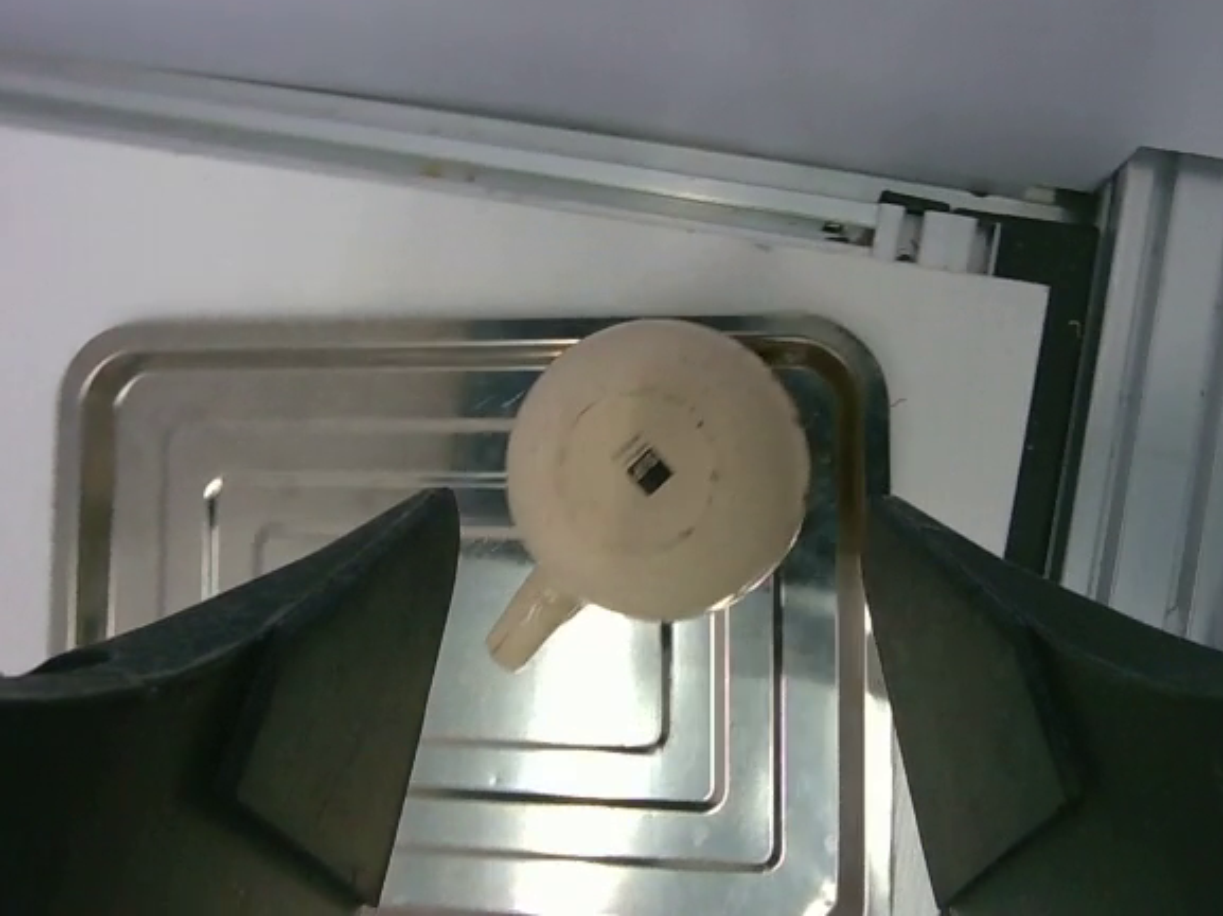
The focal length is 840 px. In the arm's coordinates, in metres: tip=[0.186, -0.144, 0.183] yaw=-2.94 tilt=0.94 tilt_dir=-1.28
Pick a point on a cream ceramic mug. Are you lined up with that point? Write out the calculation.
Cream ceramic mug: at (658, 461)
Going straight down, the gripper lands at: (698, 490)
Gap right in the image: about -0.012 m
Gap up in the image: about 0.008 m
Image right, in the arm's axes = (cos(yaw), sin(yaw)) = (cos(-2.94), sin(-2.94)) = (-0.980, -0.200)
Image up, in the arm's axes = (-sin(yaw), cos(yaw)) = (0.200, -0.980)
Move = gap right * image right + gap up * image up = -0.012 * (-0.980, -0.200) + 0.008 * (0.200, -0.980) = (0.013, -0.005) m
New position = tip + move = (0.186, -0.144) + (0.013, -0.005) = (0.199, -0.149) m
Distance to move = sqrt(0.013^2 + (-0.005)^2) = 0.014 m
Lined up (within 0.02 m)? 0.014 < 0.02, so yes
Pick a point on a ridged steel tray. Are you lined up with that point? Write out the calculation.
Ridged steel tray: at (276, 429)
Going straight down, the gripper lands at: (698, 490)
Gap right in the image: about -0.185 m
Gap up in the image: about 0.020 m
Image right, in the arm's axes = (cos(yaw), sin(yaw)) = (cos(-2.94), sin(-2.94)) = (-0.980, -0.200)
Image up, in the arm's axes = (-sin(yaw), cos(yaw)) = (0.200, -0.980)
Move = gap right * image right + gap up * image up = -0.185 * (-0.980, -0.200) + 0.020 * (0.200, -0.980) = (0.185, 0.017) m
New position = tip + move = (0.186, -0.144) + (0.185, 0.017) = (0.371, -0.127) m
Distance to move = sqrt(0.185^2 + 0.017^2) = 0.186 m
Lined up (within 0.02 m)? 0.186 >= 0.02, so no
